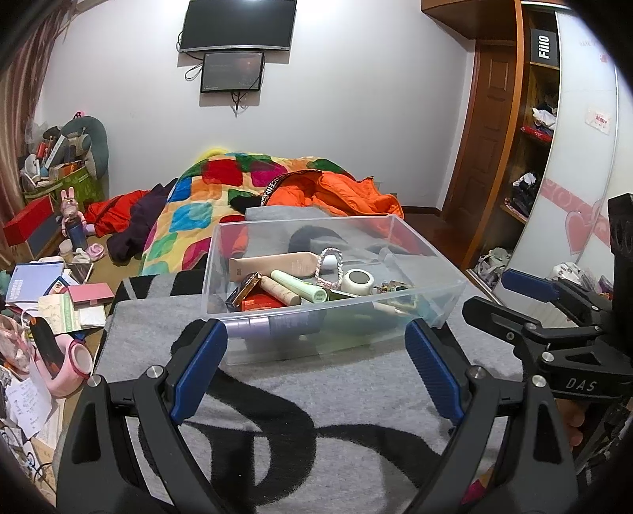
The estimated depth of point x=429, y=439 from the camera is 14.3 cm.
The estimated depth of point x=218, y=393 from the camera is 17.1 cm.
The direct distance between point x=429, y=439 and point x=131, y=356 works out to 29.3 cm.
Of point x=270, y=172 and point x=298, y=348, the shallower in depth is point x=298, y=348.
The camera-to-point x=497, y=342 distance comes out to 24.0 cm.
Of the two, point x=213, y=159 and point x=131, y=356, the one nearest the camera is point x=131, y=356.
